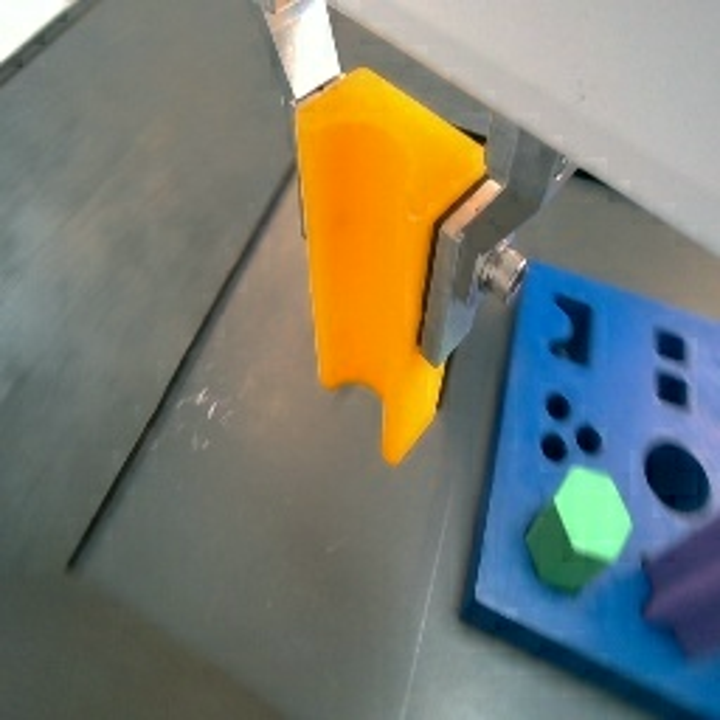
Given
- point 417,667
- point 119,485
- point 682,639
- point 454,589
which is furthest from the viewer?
point 119,485

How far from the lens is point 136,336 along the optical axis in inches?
14.54

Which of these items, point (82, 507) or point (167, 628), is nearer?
point (167, 628)

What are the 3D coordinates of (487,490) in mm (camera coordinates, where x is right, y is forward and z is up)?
(96, 311, -68)

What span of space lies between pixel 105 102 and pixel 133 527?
274 mm

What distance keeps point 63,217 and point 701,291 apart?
0.587m

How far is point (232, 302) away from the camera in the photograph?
0.434m

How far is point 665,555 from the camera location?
0.257 metres

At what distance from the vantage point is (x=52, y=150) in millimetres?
350

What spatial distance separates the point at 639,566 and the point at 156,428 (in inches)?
14.46

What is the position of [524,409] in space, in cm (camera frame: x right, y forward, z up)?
(12.7, 32.4, -2.6)

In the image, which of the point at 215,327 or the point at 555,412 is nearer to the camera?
the point at 555,412

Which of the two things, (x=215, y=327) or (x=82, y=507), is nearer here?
(x=82, y=507)

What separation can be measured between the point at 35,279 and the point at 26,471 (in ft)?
0.350

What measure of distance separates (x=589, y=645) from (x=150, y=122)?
0.461 metres

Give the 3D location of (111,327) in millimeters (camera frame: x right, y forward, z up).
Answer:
(-197, 358, 22)

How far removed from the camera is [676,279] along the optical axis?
44.2cm

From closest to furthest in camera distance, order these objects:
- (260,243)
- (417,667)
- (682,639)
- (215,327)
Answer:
(682,639) → (417,667) → (215,327) → (260,243)

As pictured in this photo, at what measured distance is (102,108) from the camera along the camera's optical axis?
37.9cm

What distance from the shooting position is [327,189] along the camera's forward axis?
0.135 meters

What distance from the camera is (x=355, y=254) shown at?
0.492 ft

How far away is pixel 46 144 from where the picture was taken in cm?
34.8

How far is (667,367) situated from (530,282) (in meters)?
0.114
